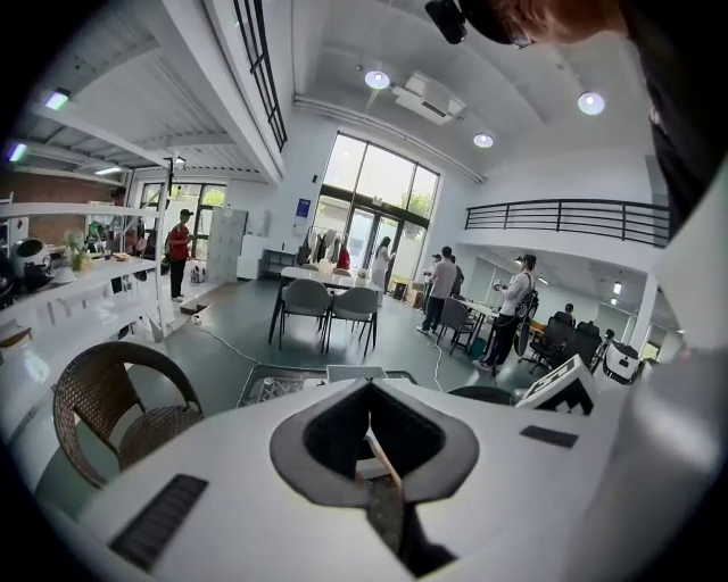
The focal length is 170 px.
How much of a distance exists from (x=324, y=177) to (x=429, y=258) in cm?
376.4

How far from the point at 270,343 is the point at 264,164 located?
121.87 inches

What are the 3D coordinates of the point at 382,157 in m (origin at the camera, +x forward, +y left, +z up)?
(4.230, -0.435, 3.966)

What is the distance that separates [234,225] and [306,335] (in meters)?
3.371

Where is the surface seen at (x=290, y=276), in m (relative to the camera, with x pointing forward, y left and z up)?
(1.603, 0.756, 0.166)

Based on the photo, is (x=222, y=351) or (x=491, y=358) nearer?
(x=222, y=351)

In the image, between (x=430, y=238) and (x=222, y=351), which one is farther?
(x=430, y=238)

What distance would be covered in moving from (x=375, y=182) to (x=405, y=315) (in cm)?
374.3

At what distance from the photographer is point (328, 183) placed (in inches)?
159.25

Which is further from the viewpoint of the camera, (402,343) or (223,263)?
(223,263)

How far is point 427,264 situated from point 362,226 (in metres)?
2.245

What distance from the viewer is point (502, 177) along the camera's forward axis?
3.737 m

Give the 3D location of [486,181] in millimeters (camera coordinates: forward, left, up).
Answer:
(4265, -3765, 3585)

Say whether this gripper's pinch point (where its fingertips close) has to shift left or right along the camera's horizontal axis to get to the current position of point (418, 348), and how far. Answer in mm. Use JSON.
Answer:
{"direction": "right", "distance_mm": 705}

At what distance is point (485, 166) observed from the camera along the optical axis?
422.2 centimetres

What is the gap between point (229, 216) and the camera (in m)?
3.145

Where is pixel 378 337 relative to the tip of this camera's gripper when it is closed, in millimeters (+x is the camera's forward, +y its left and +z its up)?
(2331, -143, -575)

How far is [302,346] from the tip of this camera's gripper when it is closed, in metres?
1.836

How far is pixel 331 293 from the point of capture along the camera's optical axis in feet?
5.952

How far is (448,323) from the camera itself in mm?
2301

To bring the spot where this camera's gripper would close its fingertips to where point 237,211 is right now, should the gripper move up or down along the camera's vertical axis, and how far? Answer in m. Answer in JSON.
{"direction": "up", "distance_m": 1.936}

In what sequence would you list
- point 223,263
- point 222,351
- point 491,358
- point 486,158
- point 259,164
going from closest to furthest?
point 222,351, point 491,358, point 259,164, point 223,263, point 486,158

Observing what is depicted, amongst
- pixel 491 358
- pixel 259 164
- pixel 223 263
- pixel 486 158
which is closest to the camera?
pixel 491 358

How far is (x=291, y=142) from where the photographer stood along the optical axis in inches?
131.78

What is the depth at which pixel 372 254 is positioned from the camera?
16.092 ft

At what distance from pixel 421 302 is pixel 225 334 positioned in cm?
434.0

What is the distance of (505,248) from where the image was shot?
3933mm
